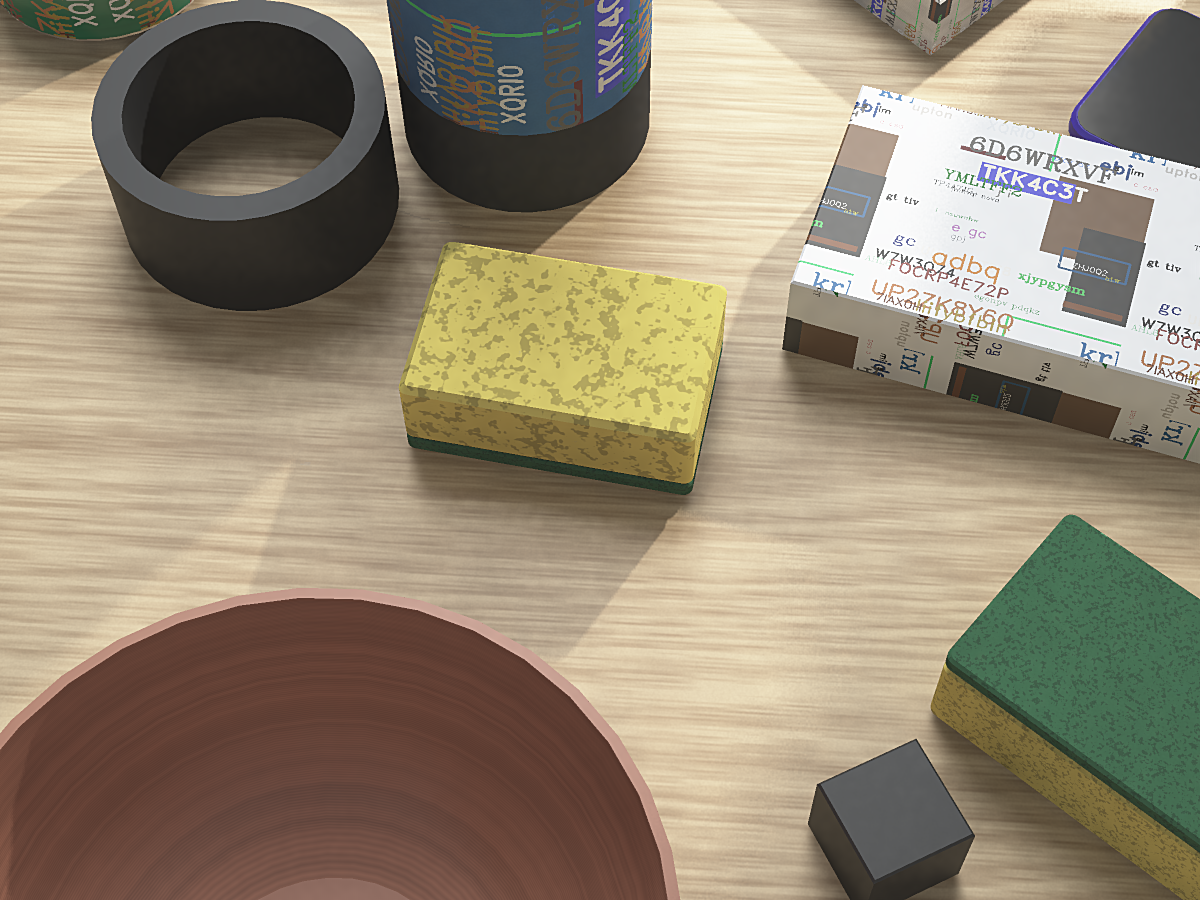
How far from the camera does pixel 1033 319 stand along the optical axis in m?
0.591

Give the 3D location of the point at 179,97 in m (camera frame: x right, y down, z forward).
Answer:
(-0.145, -0.122, 0.662)

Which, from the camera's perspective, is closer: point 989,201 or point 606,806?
point 606,806

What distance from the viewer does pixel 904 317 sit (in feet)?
1.953

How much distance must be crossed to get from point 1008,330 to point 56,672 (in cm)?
30.6

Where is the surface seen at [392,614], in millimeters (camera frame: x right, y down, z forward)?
(-55, 43, 506)

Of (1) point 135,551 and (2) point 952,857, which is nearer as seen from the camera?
(2) point 952,857

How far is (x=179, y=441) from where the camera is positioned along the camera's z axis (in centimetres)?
61.5

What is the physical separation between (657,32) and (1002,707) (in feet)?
0.990

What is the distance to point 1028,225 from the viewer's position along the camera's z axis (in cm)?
61.1

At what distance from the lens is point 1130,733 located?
0.519m

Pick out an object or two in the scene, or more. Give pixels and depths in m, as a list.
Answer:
- sponge (564, 367): 0.588 m

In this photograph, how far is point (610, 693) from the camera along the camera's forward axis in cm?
56.7

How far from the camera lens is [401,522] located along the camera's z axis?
1.963ft

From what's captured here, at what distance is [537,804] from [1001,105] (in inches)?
12.66

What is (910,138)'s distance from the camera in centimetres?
63.0

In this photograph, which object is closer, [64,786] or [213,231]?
[64,786]

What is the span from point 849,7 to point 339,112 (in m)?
0.195
